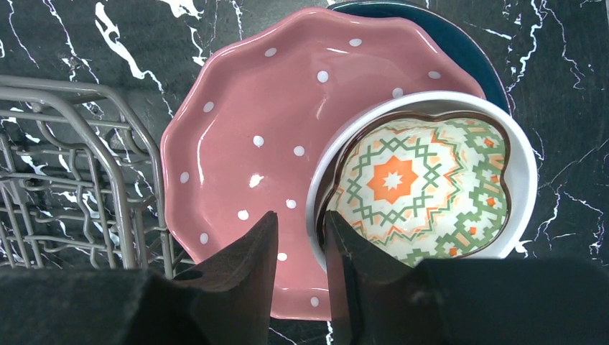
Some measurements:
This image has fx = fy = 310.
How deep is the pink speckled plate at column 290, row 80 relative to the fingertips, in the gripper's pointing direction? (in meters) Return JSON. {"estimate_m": 0.066}
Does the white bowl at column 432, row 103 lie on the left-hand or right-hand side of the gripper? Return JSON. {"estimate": "right"}
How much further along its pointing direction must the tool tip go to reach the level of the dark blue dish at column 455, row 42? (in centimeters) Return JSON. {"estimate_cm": 8.3}
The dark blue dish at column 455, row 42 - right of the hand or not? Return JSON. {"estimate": true}
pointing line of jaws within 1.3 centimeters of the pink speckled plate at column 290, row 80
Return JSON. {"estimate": false}
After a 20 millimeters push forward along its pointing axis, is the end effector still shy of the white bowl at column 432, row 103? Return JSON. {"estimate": true}
